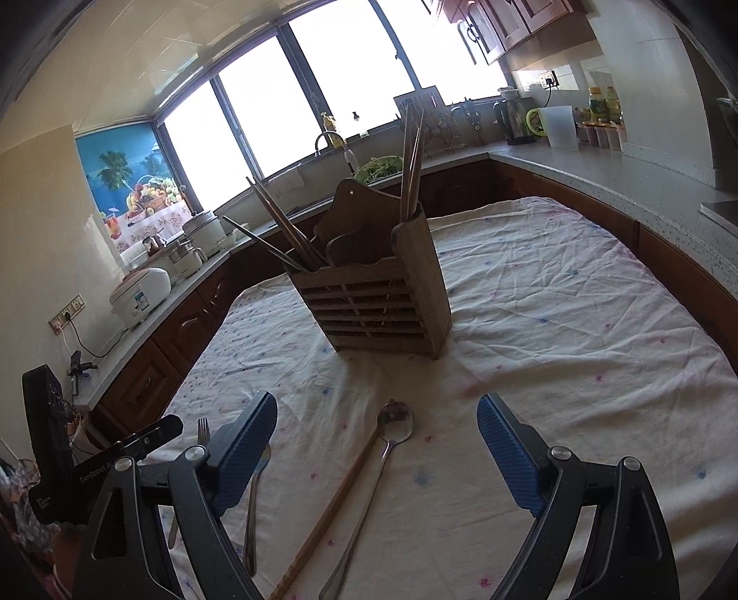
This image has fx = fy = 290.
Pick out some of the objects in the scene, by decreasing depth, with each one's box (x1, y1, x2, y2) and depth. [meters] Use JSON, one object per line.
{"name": "white rice cooker", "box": [183, 211, 226, 258], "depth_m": 1.568}
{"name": "metal kettle", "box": [143, 233, 167, 257], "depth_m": 1.432}
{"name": "green vegetable", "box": [354, 156, 403, 185], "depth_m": 1.393}
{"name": "white rice cooker", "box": [110, 268, 171, 329], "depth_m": 0.995}
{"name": "metal kettle", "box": [493, 99, 537, 145], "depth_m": 0.930}
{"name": "clear plastic pitcher", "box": [526, 106, 578, 150], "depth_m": 0.628}
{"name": "wooden chopsticks", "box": [247, 178, 327, 271], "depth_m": 0.316}
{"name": "metal fork", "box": [167, 418, 210, 550], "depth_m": 0.309}
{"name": "wooden utensil holder", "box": [286, 204, 451, 359], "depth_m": 0.260}
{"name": "metal spoon", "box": [318, 401, 415, 600], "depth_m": 0.221}
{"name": "wooden chopsticks", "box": [399, 107, 425, 222], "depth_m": 0.218}
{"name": "wooden chopsticks", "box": [268, 428, 378, 600], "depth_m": 0.171}

